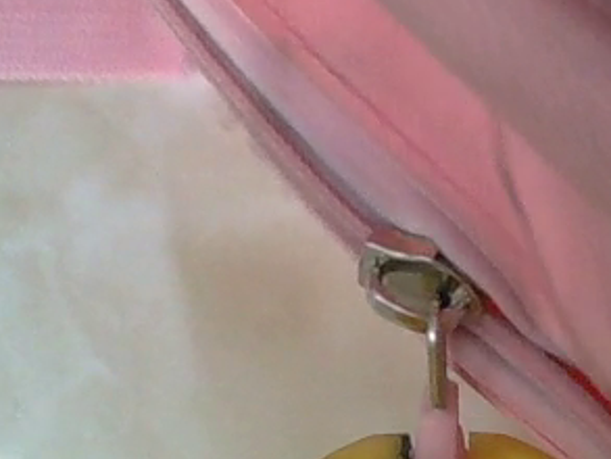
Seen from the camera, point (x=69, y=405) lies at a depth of 13.1 cm.
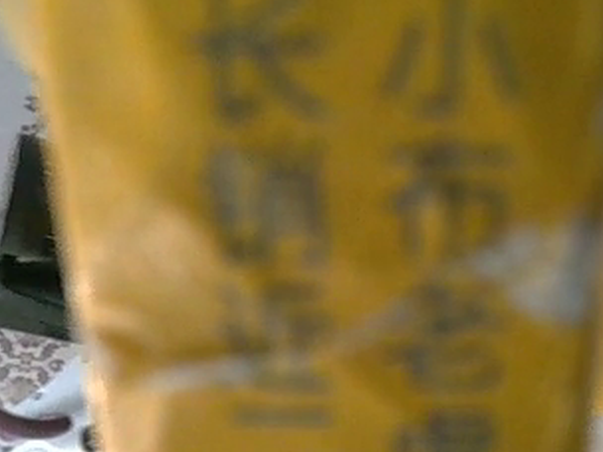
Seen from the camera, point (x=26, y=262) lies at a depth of 25.6 cm.
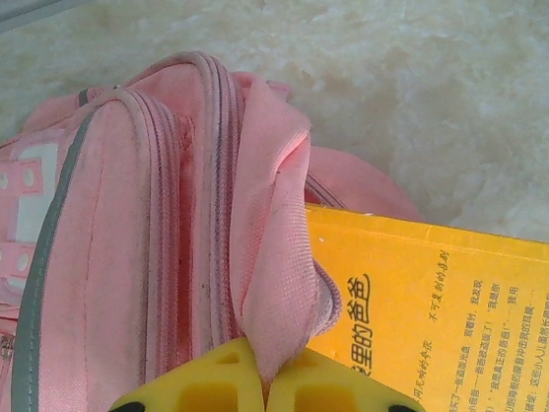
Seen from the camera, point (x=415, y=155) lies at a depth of 44.8 cm.
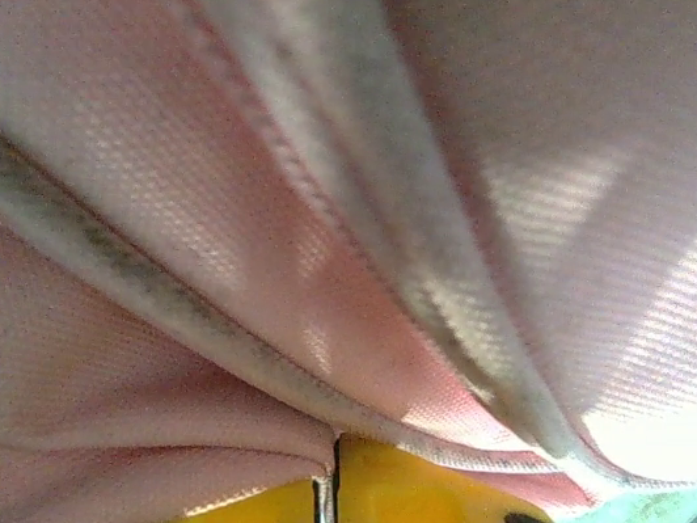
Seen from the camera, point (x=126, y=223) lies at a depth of 6.1 cm.
